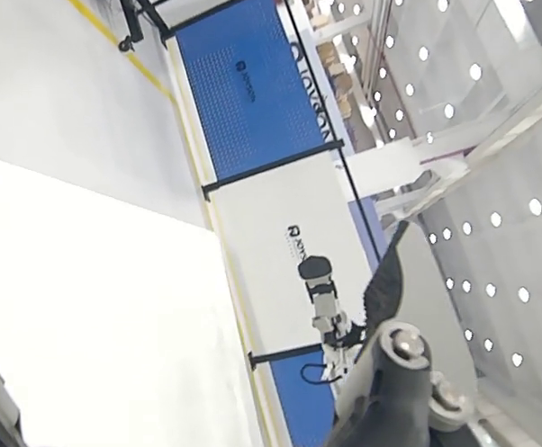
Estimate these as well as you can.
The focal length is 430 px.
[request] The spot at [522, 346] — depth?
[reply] The spot at [522, 346] sits about 5.829 metres away.
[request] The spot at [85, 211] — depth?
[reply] The spot at [85, 211] sits about 0.441 metres away.
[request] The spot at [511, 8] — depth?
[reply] The spot at [511, 8] sits about 4.072 metres away.
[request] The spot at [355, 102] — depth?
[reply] The spot at [355, 102] sits about 6.027 metres away.
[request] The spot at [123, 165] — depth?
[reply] The spot at [123, 165] sits about 2.111 metres away.
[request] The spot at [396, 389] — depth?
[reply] The spot at [396, 389] sits about 0.082 metres away.
